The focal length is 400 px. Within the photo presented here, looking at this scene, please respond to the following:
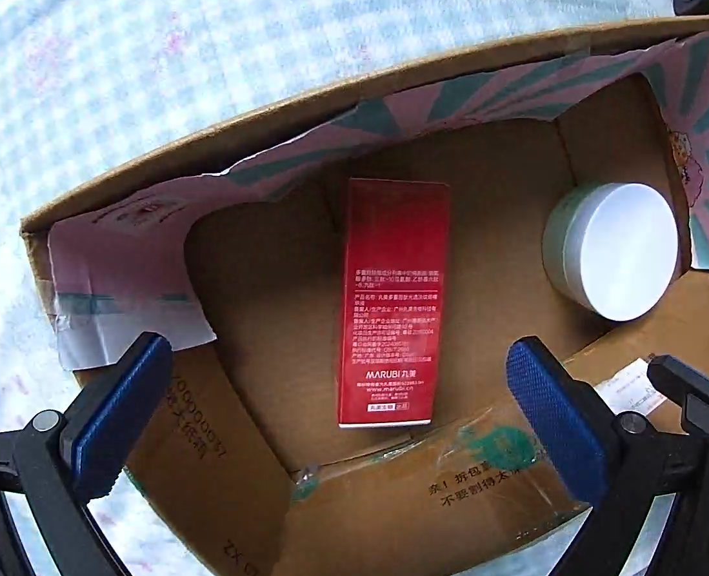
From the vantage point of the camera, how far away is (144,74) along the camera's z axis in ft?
0.537

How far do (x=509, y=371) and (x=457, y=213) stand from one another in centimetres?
9.6

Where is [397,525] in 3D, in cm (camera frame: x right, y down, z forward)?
(1.9, 10.6, 15.2)

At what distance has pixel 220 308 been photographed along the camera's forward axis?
18.6 cm

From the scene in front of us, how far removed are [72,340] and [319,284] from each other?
11.6 centimetres

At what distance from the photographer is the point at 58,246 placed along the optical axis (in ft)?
0.310

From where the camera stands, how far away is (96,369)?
0.104 m

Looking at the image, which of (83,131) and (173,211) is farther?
(83,131)

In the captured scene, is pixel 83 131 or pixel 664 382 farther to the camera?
pixel 83 131

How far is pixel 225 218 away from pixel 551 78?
0.151 meters

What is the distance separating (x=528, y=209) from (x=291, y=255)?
0.123 metres

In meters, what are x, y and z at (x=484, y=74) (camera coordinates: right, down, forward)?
(0.038, -0.059, 0.096)

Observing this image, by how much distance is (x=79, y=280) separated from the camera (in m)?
0.103

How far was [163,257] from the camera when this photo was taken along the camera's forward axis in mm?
154

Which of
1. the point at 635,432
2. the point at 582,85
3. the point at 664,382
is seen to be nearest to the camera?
the point at 635,432

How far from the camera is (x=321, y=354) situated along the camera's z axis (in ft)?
0.647

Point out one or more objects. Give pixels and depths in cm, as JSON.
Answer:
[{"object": "red MARUBI carton", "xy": [393, 300], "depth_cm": 15.5}, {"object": "white lid", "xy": [622, 258], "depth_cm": 15.9}, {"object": "open cardboard box", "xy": [393, 552], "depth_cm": 13.8}]

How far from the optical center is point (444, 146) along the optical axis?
0.586 feet
